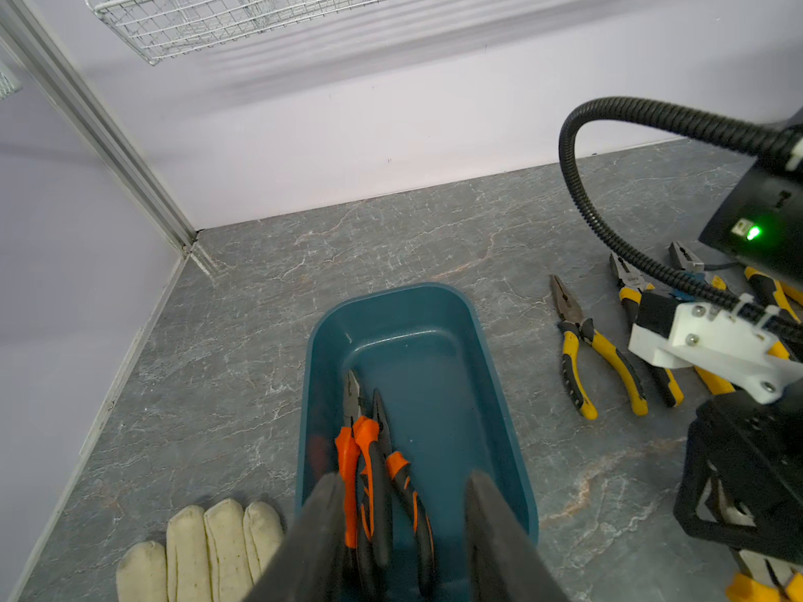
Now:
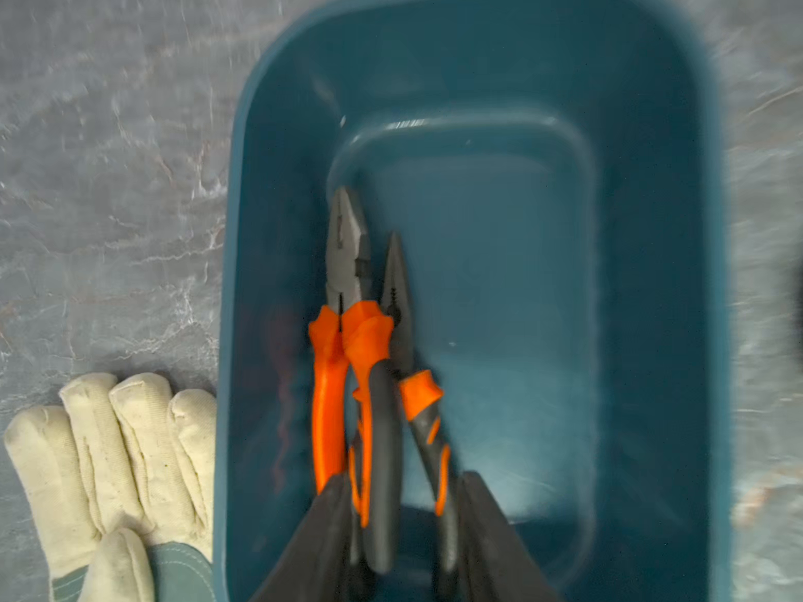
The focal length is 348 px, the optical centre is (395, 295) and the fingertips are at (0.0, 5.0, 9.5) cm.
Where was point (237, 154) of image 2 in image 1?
[308, 363]
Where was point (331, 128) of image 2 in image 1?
[345, 347]
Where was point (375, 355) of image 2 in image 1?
[371, 438]
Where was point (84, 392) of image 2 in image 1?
[189, 514]
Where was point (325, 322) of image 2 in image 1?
[344, 434]
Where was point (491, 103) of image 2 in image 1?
[412, 328]
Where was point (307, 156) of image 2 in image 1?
[332, 361]
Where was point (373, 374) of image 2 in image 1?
[371, 449]
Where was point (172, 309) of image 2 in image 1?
[247, 459]
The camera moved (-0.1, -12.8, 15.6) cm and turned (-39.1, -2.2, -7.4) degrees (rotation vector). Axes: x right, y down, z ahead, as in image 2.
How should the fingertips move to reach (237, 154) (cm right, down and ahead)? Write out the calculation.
Same point in image 1: (308, 363)
Lens distortion: small
With the camera's turn undone = (308, 363) rotated by (39.1, 2.2, 7.4) degrees = (321, 98)
Disparity in x = 321 - 237 = 84 px
Pixels from centre = 321 - 395 = -74 px
Depth = (focal length * move right - pixels from centre * move ahead) / disparity = (348 * (-0.1) - (-74) * 15.6) / 84 = (-34.8 - (-1154.4)) / 84 = 1119.6 / 84 = 13.3 cm
Right of the camera: about -6.1 cm
Down from the camera: about -5.1 cm
Offset = (right, down, depth) - fingertips = (-6.1, -5.1, 13.3) - (0.0, 5.0, 9.5) = (-6.1, -10.1, 3.8) cm
If I closed now, would that point be between the fingertips? no
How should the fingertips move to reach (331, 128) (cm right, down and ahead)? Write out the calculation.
Same point in image 1: (345, 347)
Lens distortion: small, but non-square pixels can throw off triangulation
Depth: about 17.7 cm
Right of the camera: about -3.3 cm
Down from the camera: about -8.0 cm
Offset = (right, down, depth) - fingertips = (-3.3, -8.0, 17.7) - (0.0, 5.0, 9.5) = (-3.3, -13.0, 8.2) cm
If I closed now, would that point be between the fingertips? no
